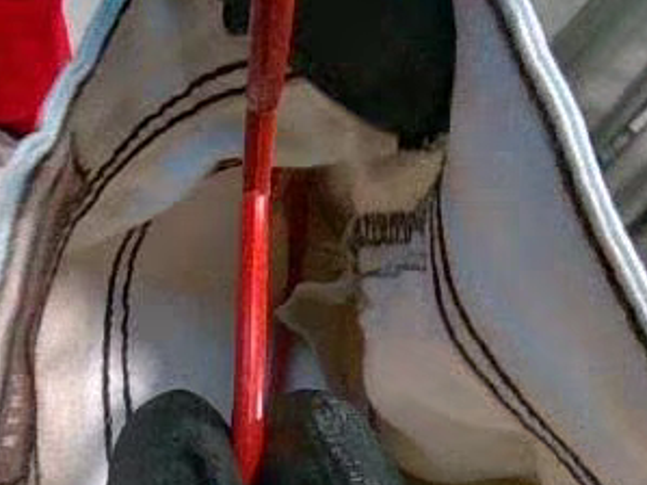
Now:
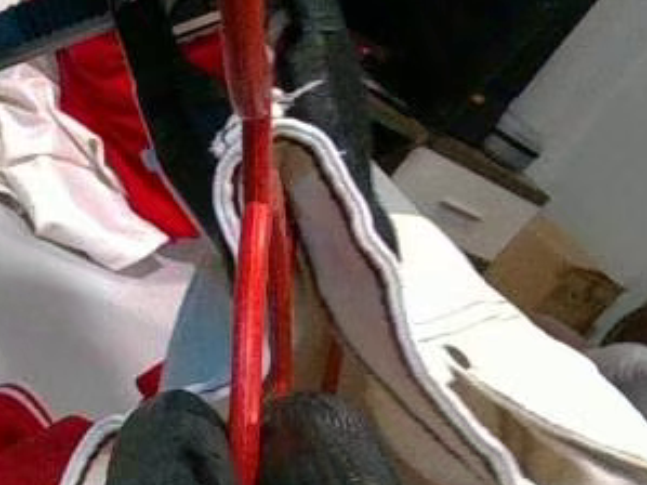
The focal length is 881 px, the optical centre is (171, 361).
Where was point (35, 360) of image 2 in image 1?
out of view
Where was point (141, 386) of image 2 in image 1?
out of view
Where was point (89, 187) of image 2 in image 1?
out of view
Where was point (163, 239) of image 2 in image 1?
out of view
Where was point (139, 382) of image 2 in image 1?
out of view
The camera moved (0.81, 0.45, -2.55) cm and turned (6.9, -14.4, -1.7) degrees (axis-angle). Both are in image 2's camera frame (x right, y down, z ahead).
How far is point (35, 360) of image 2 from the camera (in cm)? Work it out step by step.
Match in image 1: out of view, so can't triangulate
Depth ≈ 35.6 cm
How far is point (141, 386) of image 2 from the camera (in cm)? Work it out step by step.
Match in image 1: out of view, so can't triangulate
Depth ≈ 36.5 cm
